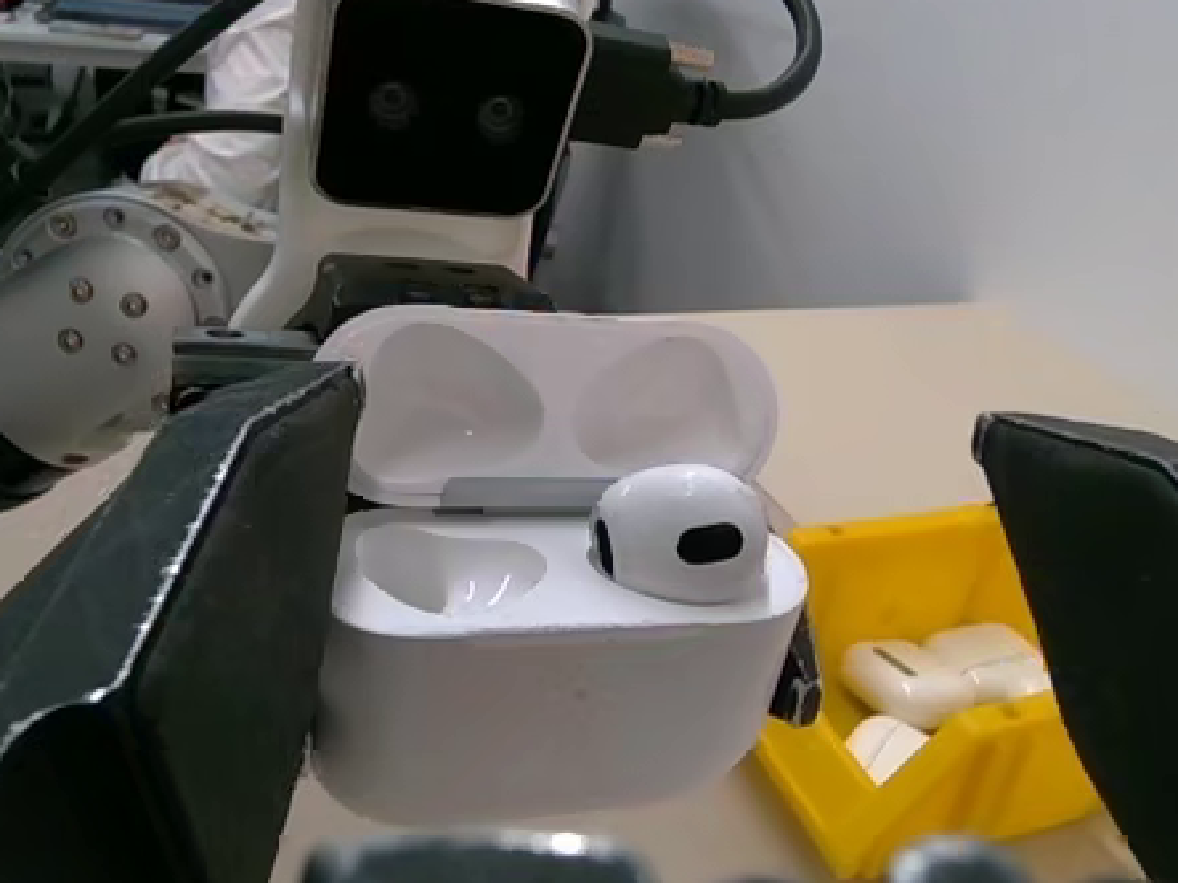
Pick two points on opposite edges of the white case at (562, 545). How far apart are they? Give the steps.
Physical span ≈ 5.4 cm
Edge pixels: (559, 812), (565, 316)
Span in pixels = √((565 - 559)² + (812 - 316)²) = 496 px
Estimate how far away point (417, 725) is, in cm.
10.0
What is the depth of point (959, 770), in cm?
32.1
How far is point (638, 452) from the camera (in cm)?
12.4
